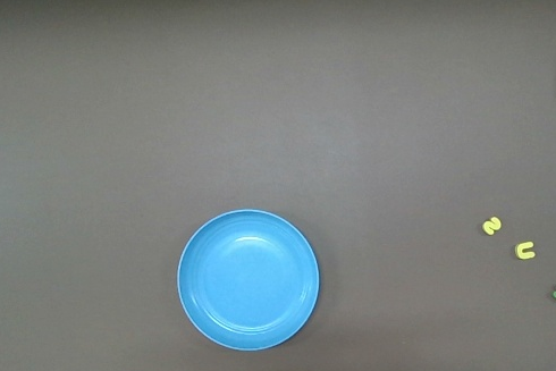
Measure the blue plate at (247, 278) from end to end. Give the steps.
Real span ≈ 19.7 cm
Endpoints: (177, 280), (318, 280)
Apparent span = 318 - 177 = 141 px
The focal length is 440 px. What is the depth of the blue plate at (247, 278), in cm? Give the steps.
Distance = focal length * real span / apparent span = 440 * 19.7 / 141 = 61.5 cm
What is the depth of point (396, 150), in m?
0.627
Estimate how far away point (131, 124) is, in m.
0.630
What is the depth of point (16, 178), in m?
0.635
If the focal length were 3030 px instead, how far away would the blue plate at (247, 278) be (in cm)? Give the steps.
Distance = focal length * real span / apparent span = 3030 * 19.7 / 141 = 423.3 cm
